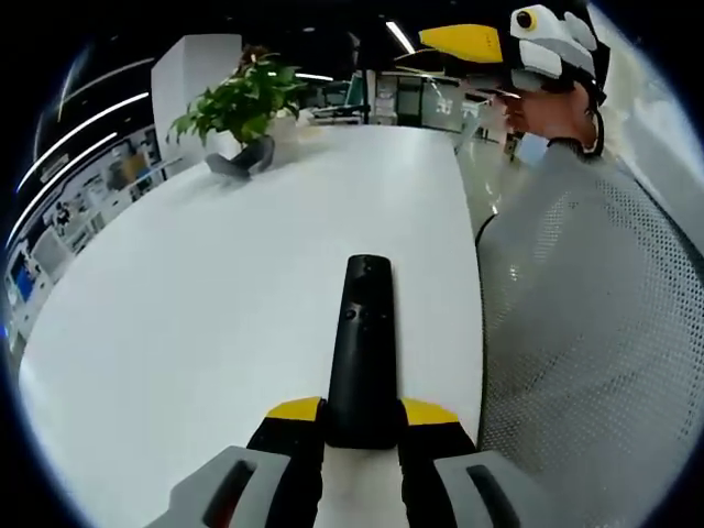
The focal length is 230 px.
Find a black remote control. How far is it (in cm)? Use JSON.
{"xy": [363, 398], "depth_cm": 10.4}
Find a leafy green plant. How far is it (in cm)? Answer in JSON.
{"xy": [243, 105], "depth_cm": 36.3}
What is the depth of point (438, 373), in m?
0.132
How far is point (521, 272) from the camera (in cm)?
16.4
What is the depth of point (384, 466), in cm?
9.2
